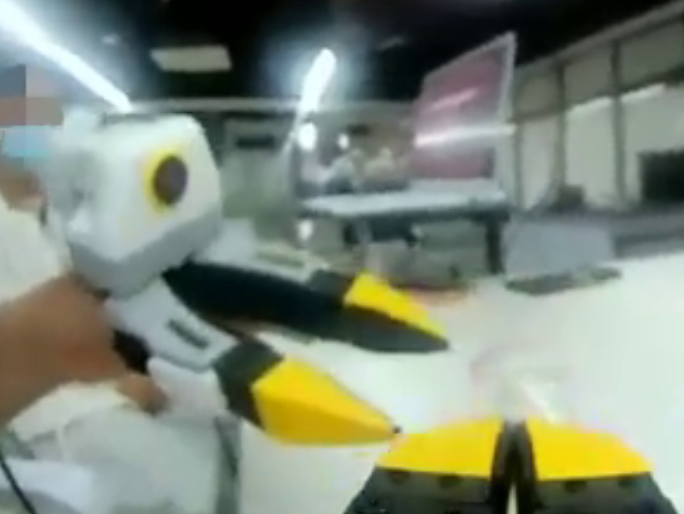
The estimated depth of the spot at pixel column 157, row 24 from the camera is 4.1 metres.
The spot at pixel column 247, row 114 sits 4.9 metres from the camera.
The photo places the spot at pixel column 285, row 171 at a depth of 4.9 metres.
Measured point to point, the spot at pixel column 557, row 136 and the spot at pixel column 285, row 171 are 2.8 metres apart.
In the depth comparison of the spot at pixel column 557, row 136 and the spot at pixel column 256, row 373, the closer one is the spot at pixel column 256, row 373.
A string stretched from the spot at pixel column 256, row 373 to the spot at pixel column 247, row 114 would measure 5.0 metres.
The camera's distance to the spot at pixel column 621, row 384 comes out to 0.3 metres.
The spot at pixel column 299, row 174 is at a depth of 4.9 metres.
